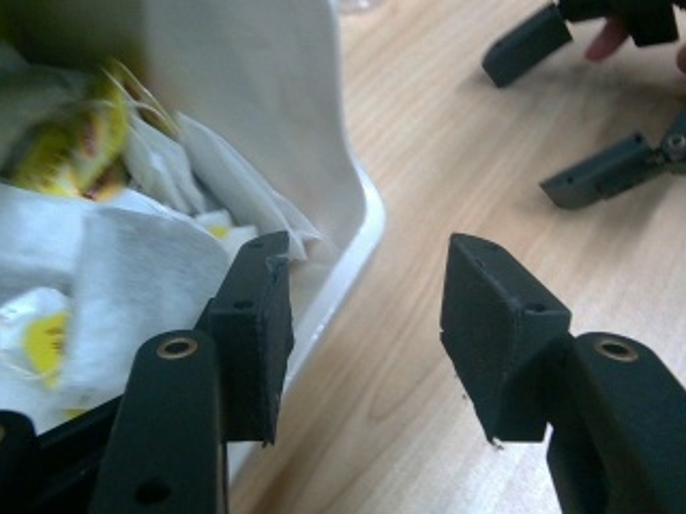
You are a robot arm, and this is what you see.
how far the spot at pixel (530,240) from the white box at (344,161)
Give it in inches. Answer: 4.4 inches
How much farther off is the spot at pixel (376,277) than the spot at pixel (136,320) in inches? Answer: 3.3 inches
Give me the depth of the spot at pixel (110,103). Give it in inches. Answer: 5.2 inches
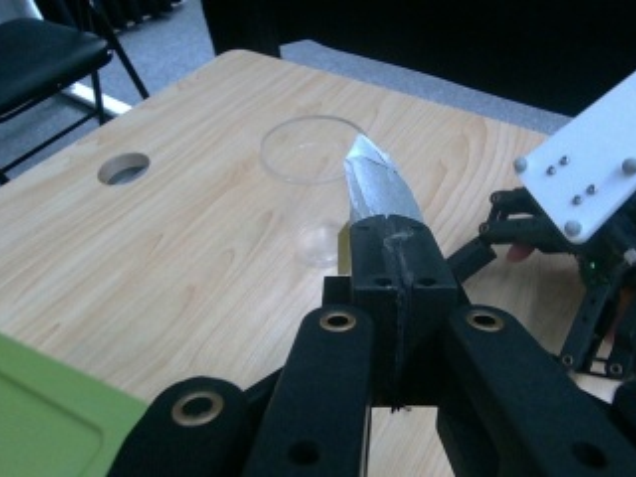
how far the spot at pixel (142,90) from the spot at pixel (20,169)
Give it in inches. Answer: 23.9 inches
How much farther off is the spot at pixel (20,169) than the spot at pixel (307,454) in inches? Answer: 58.3 inches
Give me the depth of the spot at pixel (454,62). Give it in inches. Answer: 54.1 inches
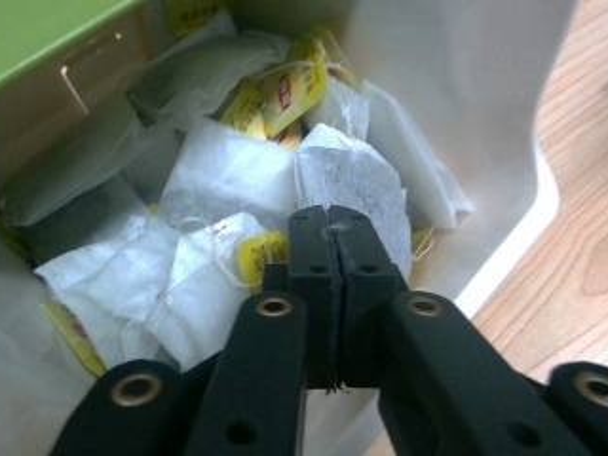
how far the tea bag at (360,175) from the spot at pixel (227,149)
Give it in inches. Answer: 1.8 inches
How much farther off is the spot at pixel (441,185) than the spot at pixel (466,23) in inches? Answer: 1.3 inches
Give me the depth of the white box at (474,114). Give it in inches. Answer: 4.9 inches
